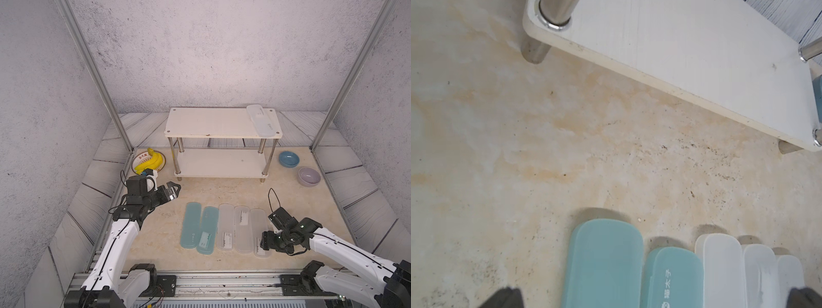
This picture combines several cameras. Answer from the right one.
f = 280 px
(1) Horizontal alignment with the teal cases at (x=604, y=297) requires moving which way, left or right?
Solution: Hmm, left.
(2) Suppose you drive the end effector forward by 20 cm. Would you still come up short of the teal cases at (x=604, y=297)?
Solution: no
